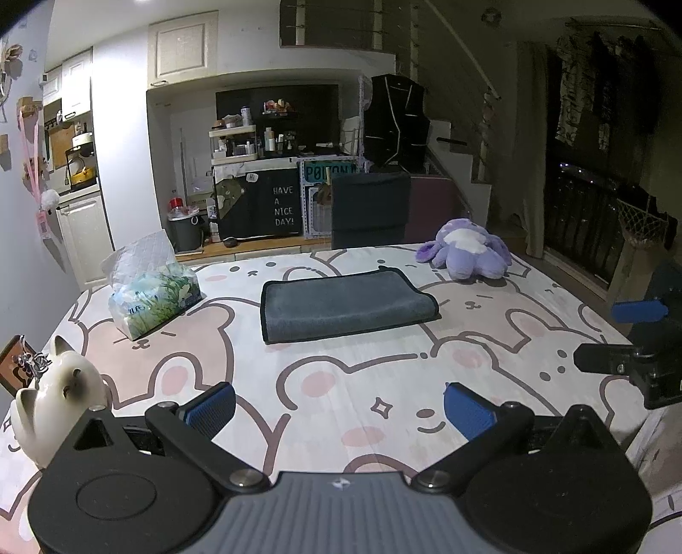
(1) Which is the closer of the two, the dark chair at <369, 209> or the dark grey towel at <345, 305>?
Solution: the dark grey towel
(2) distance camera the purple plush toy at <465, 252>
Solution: 0.65 m
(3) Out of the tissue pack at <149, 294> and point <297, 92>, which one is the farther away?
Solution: point <297, 92>
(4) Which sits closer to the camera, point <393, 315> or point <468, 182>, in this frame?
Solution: point <393, 315>
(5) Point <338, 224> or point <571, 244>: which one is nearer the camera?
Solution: point <338, 224>
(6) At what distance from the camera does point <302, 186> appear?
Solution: 2.08 m
